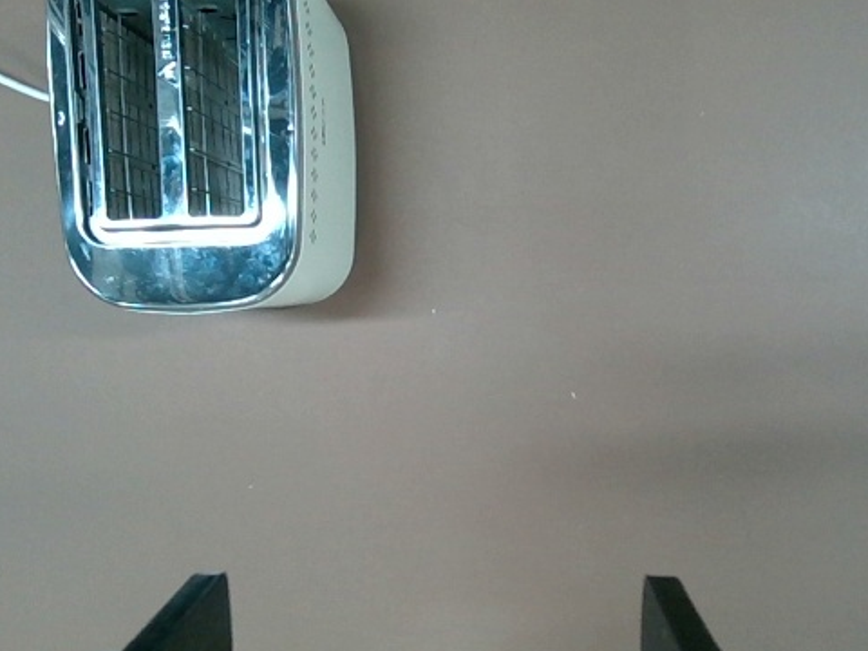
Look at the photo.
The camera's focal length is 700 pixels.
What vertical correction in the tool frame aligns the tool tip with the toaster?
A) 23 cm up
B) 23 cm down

A

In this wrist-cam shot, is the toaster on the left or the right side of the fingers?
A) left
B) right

A

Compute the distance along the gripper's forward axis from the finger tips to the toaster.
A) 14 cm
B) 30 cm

B

